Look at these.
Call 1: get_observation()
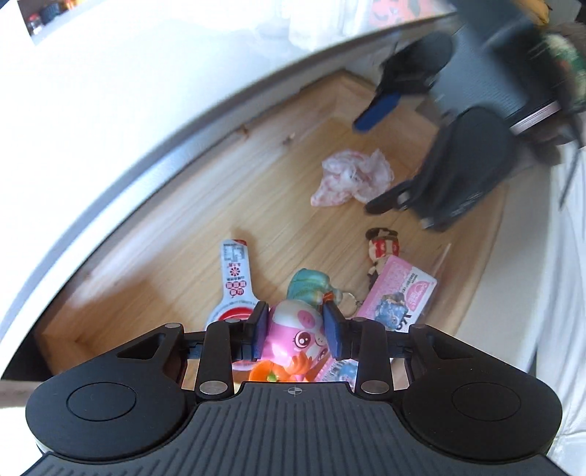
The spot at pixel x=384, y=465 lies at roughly 0.037 m from the camera.
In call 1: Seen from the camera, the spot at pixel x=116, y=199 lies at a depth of 0.082 m.
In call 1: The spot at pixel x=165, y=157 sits 0.090 m from the camera.
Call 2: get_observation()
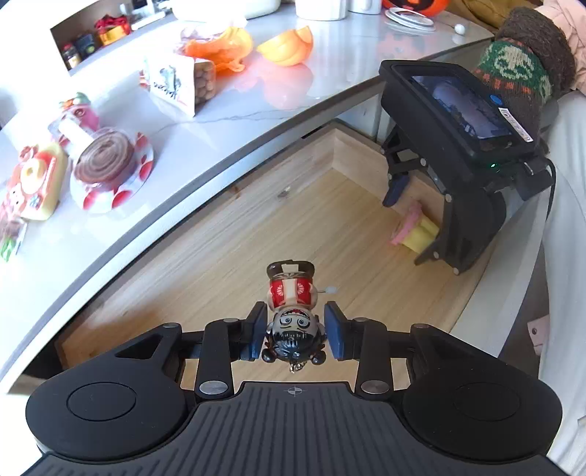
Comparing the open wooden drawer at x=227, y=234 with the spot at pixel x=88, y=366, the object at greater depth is the open wooden drawer at x=227, y=234.
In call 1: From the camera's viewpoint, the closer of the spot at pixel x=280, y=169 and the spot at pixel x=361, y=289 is the spot at pixel x=361, y=289.
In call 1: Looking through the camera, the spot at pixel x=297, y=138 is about 0.297 m away.
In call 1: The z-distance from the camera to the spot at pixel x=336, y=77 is 0.278 m.
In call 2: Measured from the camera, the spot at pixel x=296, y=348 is 0.121 m away.
